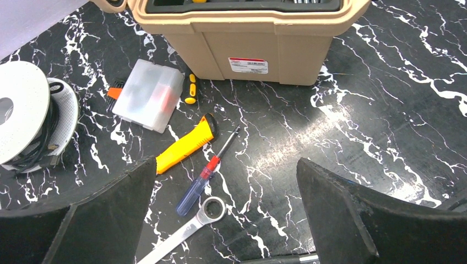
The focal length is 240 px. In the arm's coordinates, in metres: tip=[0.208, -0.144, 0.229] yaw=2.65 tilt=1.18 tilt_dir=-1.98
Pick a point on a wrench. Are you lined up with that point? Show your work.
Wrench: at (201, 219)
Where the gripper would land if it went straight down: (255, 188)
Gap right in the image: about -0.078 m
Gap up in the image: about -0.044 m
Image right, in the arm's axes = (cos(yaw), sin(yaw)) = (cos(2.65), sin(2.65)) = (-0.882, 0.472)
Image up, in the arm's axes = (-sin(yaw), cos(yaw)) = (-0.472, -0.882)
Move = gap right * image right + gap up * image up = -0.078 * (-0.882, 0.472) + (-0.044) * (-0.472, -0.882) = (0.090, 0.002) m
New position = tip + move = (0.208, -0.144) + (0.090, 0.002) = (0.298, -0.142) m
Distance to move = sqrt(0.090^2 + 0.002^2) = 0.090 m
Lined up (within 0.02 m)? 0.090 >= 0.02, so no
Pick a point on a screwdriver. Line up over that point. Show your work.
Screwdriver: at (200, 182)
Where the gripper would land if it went straight down: (255, 188)
Gap right in the image: about -0.080 m
Gap up in the image: about 0.008 m
Image right, in the arm's axes = (cos(yaw), sin(yaw)) = (cos(2.65), sin(2.65)) = (-0.882, 0.472)
Image up, in the arm's axes = (-sin(yaw), cos(yaw)) = (-0.472, -0.882)
Move = gap right * image right + gap up * image up = -0.080 * (-0.882, 0.472) + 0.008 * (-0.472, -0.882) = (0.067, -0.045) m
New position = tip + move = (0.208, -0.144) + (0.067, -0.045) = (0.275, -0.189) m
Distance to move = sqrt(0.067^2 + (-0.045)^2) = 0.081 m
Lined up to begin with (within 0.02 m)? 0.081 >= 0.02, so no
